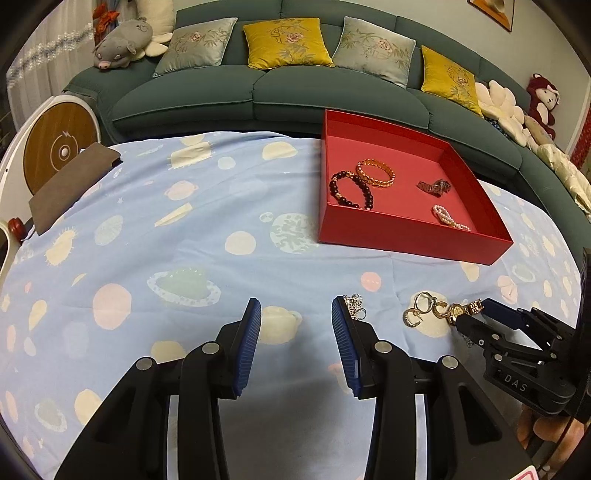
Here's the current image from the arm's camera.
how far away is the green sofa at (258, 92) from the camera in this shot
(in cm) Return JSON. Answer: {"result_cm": 68.2}
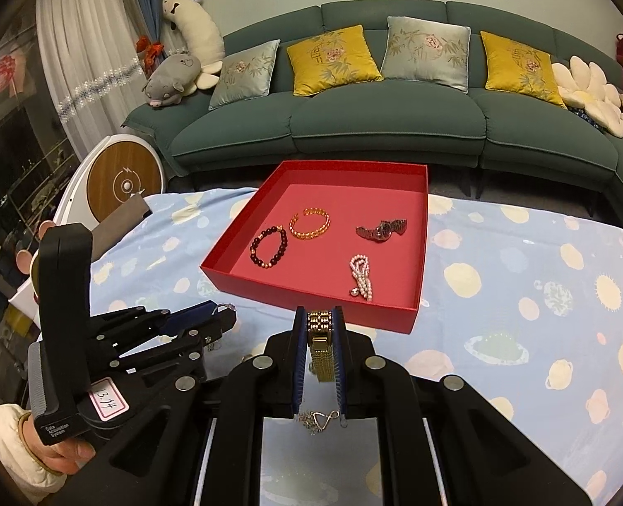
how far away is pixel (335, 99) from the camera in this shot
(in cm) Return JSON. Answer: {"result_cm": 84.7}
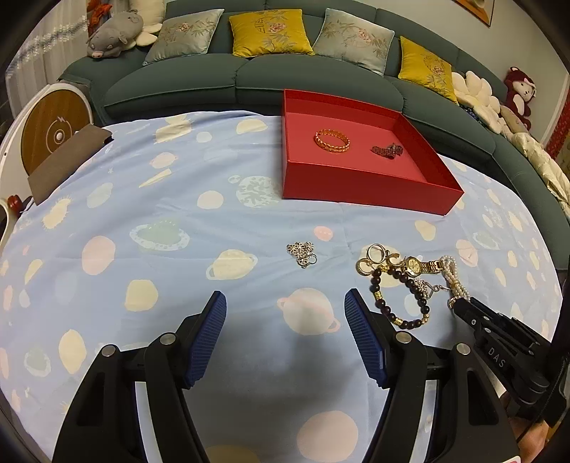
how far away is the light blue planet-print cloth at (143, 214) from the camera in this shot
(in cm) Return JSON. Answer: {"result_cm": 20.2}
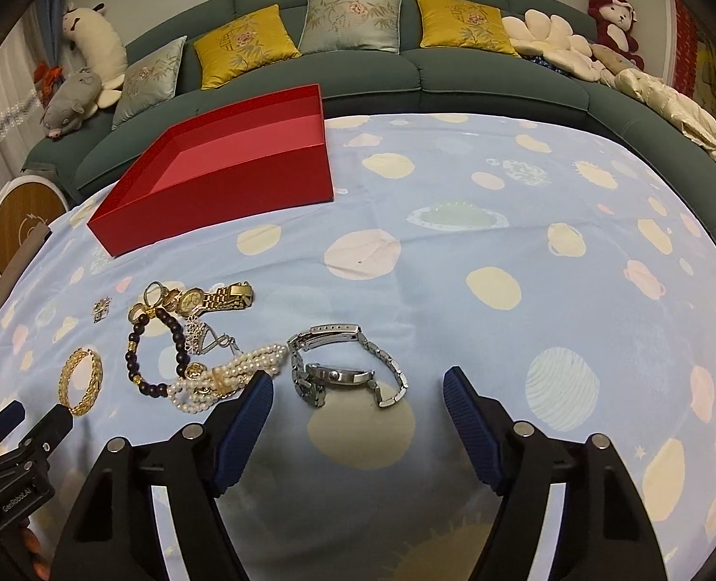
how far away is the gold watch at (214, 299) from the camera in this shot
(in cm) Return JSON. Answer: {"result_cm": 16.8}
